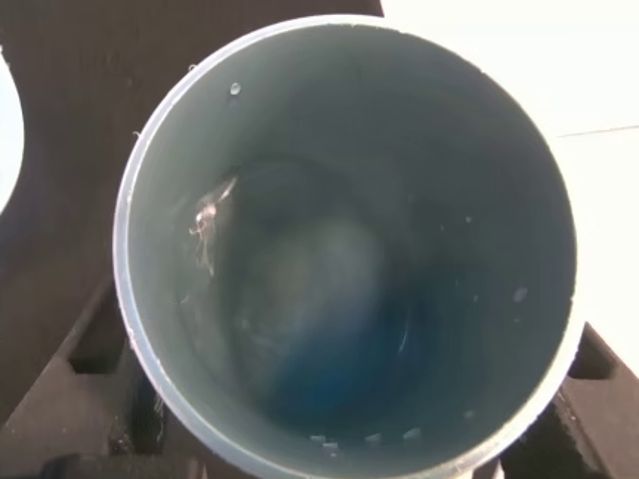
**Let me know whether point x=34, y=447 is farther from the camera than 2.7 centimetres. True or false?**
true

